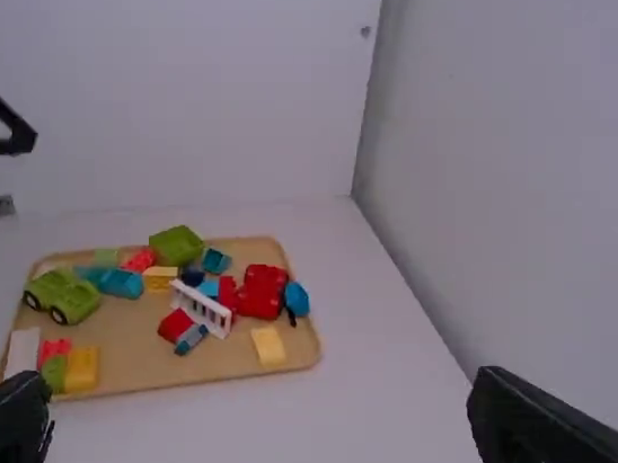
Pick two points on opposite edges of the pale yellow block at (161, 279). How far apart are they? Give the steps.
Actual span ≈ 4.3 cm
Edge pixels: (143, 279), (174, 279)
Apparent span = 174 - 143 = 31 px
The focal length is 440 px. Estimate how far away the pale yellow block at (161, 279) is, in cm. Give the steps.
Depth = focal length × actual span / apparent span = 440 × 4.3 / 31 = 61.0 cm
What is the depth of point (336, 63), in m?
0.734
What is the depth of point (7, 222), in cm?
76.6
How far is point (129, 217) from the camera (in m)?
0.792
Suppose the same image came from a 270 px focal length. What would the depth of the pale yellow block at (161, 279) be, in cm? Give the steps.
Depth = focal length × actual span / apparent span = 270 × 4.3 / 31 = 37.5 cm
